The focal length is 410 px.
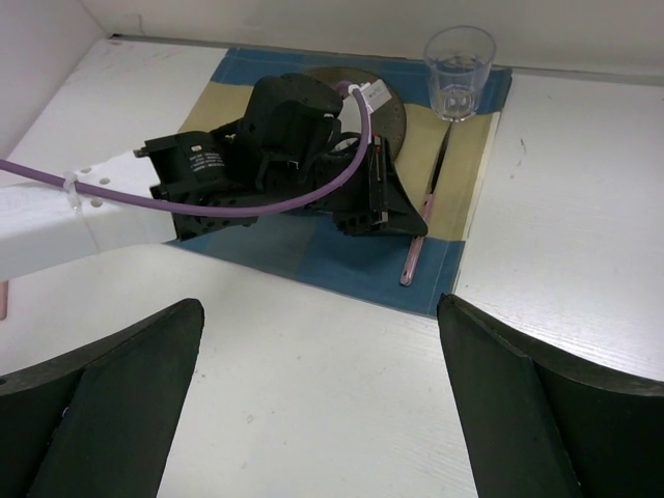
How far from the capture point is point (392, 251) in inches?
19.13

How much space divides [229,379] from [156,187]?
0.249 m

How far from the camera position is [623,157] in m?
0.476

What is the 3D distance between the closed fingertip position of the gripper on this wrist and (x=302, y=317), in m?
0.336

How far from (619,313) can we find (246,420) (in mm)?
404

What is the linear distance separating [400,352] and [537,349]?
1.175ft

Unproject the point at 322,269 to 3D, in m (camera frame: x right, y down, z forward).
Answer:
(-0.014, 0.021, 0.496)

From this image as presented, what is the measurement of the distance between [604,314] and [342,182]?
29.8 centimetres

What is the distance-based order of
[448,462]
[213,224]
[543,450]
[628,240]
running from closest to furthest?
[543,450] < [213,224] < [448,462] < [628,240]

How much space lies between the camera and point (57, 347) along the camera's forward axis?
536 millimetres

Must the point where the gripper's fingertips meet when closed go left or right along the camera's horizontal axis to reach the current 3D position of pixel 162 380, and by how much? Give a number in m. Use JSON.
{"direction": "left", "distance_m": 0.043}

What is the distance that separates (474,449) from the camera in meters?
0.113

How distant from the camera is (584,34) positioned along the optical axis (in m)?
0.508

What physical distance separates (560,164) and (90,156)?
0.706m

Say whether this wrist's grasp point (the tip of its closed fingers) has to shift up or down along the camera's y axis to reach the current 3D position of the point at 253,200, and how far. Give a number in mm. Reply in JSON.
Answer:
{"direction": "up", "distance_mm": 62}

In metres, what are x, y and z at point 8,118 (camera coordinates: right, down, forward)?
(-0.586, -0.240, 0.730)

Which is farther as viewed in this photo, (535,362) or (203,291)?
(203,291)

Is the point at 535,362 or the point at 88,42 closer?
the point at 535,362

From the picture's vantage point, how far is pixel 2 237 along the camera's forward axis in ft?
0.873

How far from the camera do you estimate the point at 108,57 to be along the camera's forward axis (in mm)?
790

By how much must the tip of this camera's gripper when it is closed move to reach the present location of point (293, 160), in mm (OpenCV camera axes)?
(-30, -98, 205)

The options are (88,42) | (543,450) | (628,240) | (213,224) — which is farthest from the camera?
(88,42)

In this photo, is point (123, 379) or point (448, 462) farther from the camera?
point (448, 462)

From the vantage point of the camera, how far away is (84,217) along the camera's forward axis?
0.289 metres

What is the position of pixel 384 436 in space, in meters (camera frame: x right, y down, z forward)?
(0.050, 0.184, 0.408)

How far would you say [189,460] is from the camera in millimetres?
439

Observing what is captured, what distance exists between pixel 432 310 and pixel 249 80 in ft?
1.563
